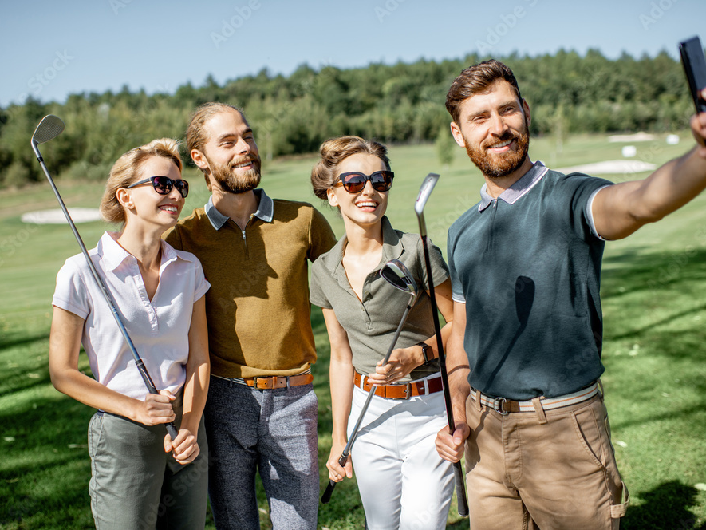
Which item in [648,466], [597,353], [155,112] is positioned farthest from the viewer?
[155,112]

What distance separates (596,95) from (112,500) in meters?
87.5

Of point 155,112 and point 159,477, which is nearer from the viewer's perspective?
point 159,477

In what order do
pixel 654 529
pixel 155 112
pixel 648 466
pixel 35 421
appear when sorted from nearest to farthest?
pixel 654 529, pixel 648 466, pixel 35 421, pixel 155 112

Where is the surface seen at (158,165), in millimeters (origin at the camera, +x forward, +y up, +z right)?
(2938, 504, -988)

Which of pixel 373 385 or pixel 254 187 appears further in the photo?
pixel 254 187

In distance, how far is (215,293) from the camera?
3.25 m

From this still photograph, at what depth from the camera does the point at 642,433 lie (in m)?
5.42

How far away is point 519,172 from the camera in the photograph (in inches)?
101

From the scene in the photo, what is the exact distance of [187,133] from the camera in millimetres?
3586

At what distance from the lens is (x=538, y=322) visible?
240 centimetres

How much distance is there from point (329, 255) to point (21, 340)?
25.3 feet

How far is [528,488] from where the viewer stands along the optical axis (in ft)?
8.42

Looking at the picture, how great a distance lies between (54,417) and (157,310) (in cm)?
426

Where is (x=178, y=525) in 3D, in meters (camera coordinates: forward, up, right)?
(2.91, -1.31, -0.88)

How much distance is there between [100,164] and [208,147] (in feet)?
142

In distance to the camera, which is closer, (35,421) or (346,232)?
(346,232)

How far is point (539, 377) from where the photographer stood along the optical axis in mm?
2415

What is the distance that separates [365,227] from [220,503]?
1757 mm

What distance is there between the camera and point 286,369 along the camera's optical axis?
3293 millimetres

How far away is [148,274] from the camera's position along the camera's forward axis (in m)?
2.92

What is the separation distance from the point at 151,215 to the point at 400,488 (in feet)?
6.17

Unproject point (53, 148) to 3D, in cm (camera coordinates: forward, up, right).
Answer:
(4532, 919, -2353)
